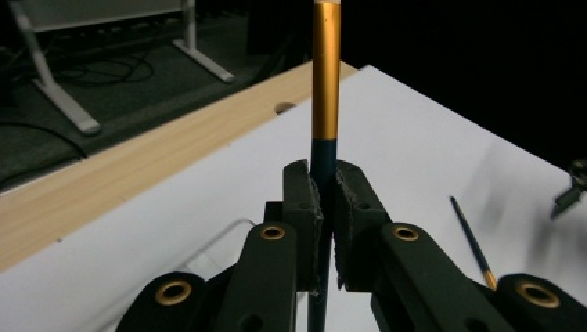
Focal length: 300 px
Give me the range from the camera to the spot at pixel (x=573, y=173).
33 cm
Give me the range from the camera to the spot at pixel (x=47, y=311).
22 cm
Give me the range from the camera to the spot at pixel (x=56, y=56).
146 cm
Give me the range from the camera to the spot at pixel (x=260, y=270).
6 cm
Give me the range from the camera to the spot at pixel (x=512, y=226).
39 cm
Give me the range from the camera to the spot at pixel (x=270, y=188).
35 cm
